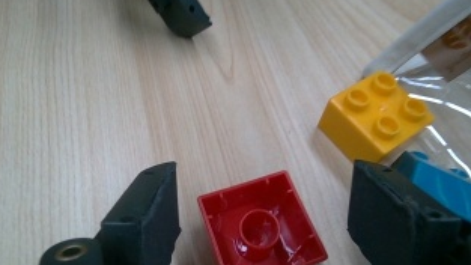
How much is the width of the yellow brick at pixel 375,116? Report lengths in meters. about 0.035 meters
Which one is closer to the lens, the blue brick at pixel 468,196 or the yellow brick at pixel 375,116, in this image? the blue brick
